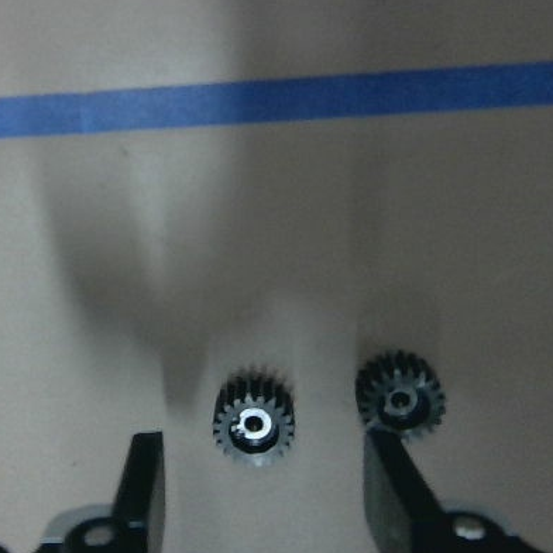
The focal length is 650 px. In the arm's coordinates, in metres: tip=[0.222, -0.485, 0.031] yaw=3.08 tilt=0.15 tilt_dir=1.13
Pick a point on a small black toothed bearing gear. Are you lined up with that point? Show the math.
Small black toothed bearing gear: pixel (254, 406)
Going straight down, the gripper lands at: (261, 416)
Error right in the image ≈ -0.002 m
Error up in the image ≈ 0.004 m
Image right, in the arm's axes = (cos(yaw), sin(yaw)) = (cos(3.08), sin(3.08)) = (-0.998, 0.062)
Image up, in the arm's axes = (-sin(yaw), cos(yaw)) = (-0.062, -0.998)
Move = error right * image right + error up * image up = -0.002 * (-0.998, 0.062) + 0.004 * (-0.062, -0.998) = (0.002, -0.004) m
New position = tip + move = (0.222, -0.485) + (0.002, -0.004) = (0.224, -0.489) m
Distance to move = sqrt(0.002^2 + (-0.004)^2) = 0.004 m
Lined up (within 0.02 m)? 0.004 < 0.02, so yes
